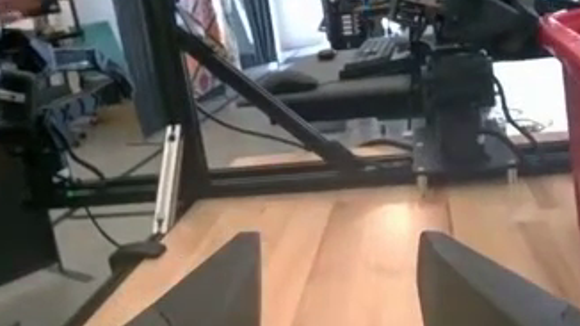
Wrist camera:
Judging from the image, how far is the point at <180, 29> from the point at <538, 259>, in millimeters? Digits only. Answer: 490
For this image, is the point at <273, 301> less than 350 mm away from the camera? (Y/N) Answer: N
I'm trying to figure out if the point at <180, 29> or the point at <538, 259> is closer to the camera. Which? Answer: point at <538, 259>
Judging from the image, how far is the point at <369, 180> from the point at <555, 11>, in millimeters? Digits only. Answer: 298
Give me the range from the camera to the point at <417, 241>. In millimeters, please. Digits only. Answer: 584
